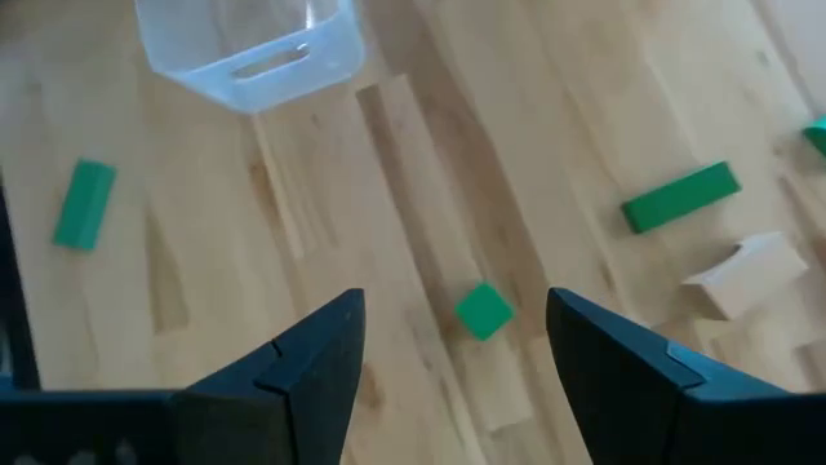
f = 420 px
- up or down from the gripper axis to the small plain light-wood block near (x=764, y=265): down
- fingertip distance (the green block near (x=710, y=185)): 0.270 m
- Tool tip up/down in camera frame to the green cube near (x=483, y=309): down
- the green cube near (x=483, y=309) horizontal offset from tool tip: 0.030 m right
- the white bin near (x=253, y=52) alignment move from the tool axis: 0.119 m left and 0.071 m up
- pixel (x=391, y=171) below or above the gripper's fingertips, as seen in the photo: above
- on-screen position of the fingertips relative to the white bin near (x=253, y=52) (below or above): below
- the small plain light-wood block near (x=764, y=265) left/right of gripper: right
